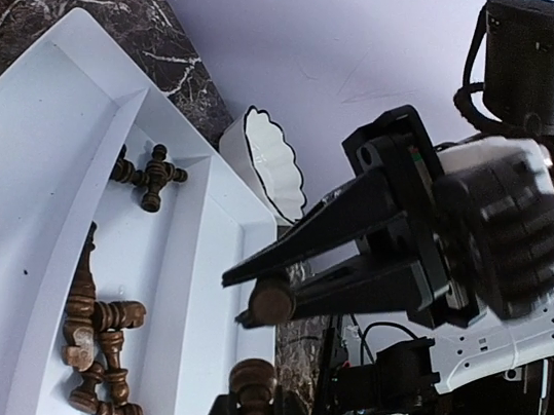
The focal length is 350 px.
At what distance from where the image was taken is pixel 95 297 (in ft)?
0.530

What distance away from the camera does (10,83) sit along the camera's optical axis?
0.157 metres

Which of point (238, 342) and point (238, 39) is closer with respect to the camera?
point (238, 342)

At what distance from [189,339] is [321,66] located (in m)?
0.385

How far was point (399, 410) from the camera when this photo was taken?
14.29 inches

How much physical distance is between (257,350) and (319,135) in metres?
0.330

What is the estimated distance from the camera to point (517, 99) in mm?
138

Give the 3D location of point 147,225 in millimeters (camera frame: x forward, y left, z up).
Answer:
(236, 91, -12)

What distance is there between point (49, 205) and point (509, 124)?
0.808ft

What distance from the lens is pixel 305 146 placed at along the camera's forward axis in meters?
0.517

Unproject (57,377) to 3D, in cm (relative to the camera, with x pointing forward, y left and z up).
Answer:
(13.6, 10.8, -8.4)

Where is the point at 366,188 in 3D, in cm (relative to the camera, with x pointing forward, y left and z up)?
(13.7, -3.5, 0.8)

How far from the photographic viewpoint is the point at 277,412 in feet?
0.254

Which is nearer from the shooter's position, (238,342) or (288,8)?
(238,342)

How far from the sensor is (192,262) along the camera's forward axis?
0.231m

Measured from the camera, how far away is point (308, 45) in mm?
447

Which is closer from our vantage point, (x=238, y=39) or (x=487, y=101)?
(x=487, y=101)

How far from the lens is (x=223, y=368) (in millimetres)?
259

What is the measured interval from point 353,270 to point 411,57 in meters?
0.395

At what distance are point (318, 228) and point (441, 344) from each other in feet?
1.107

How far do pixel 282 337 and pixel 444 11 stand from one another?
0.460m

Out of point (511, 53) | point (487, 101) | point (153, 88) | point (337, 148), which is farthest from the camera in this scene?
point (337, 148)

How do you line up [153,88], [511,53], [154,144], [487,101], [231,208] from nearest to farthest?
[511,53] < [487,101] < [153,88] < [154,144] < [231,208]
